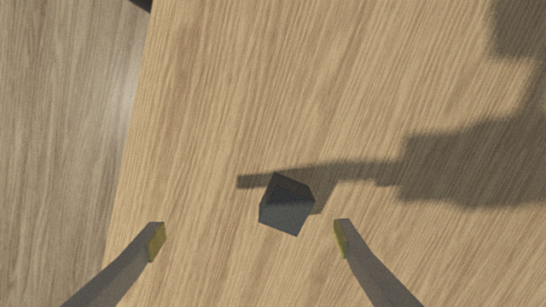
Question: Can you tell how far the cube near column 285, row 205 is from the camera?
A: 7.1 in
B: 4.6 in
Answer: A

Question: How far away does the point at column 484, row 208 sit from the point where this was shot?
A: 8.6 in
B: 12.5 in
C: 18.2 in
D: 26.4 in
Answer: A

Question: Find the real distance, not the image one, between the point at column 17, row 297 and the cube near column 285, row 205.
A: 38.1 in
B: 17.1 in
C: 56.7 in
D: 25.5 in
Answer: C

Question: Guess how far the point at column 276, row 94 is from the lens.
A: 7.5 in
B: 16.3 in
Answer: A

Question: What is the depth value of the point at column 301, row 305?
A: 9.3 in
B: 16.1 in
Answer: A

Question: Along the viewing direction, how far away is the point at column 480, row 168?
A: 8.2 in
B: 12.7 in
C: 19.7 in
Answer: A

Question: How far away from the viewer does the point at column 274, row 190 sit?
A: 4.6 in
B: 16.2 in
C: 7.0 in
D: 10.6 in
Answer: C

